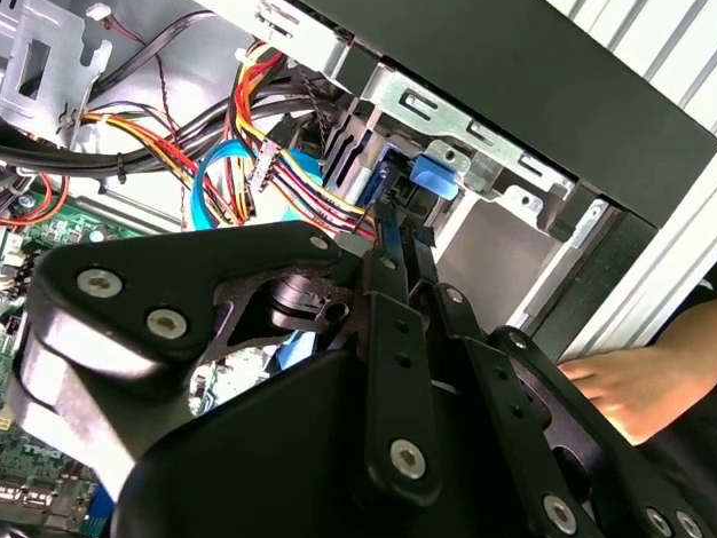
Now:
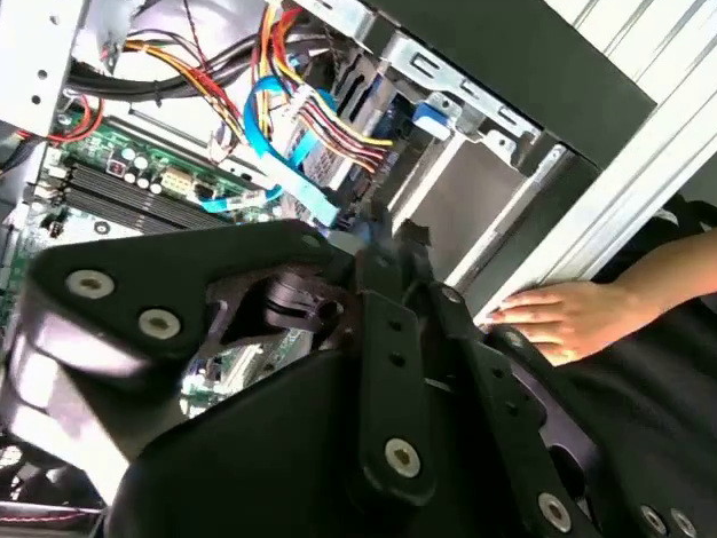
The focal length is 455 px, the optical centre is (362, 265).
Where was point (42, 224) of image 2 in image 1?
[0, 320]
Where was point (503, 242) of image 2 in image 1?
[538, 324]
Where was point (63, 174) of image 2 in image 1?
[20, 262]
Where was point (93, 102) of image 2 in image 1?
[55, 181]
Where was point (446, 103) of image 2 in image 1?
[450, 154]
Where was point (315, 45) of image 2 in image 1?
[297, 105]
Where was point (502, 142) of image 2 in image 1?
[525, 200]
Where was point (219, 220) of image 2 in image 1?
hidden
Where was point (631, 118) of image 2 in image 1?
[690, 160]
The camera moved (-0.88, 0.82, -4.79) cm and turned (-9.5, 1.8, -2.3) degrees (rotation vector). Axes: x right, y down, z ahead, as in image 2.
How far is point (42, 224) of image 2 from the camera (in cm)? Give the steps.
In image 1: (0, 320)
Lens distortion: small
Corrected for the turn = (0, 320) rotated by (9.5, -1.8, 2.3) degrees = (-23, 230)
Shift in x = -23 - 42 = -65 px
Pixels from centre = -23 - 362 = -385 px
Depth = (focal length * move right - pixels from centre * move ahead) / shift = (455 * (-0.88) - (-385) * (-4.79)) / (-65) = (-400.4 - 1844.15) / (-65) = -2244.55 / (-65) = 34.5 cm
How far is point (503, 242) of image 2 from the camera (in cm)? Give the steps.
In image 1: (538, 324)
Lens distortion: small
Corrected for the turn = (538, 324) rotated by (9.5, -1.8, 2.3) degrees = (519, 255)
Shift in x = 519 - 503 = 16 px
Pixels from centre = 519 - 362 = 157 px
Depth = (focal length * move right - pixels from centre * move ahead) / shift = (455 * (-0.88) - 157 * (-4.79)) / 16 = (-400.4 - (-752.03)) / 16 = 351.63 / 16 = 22.0 cm
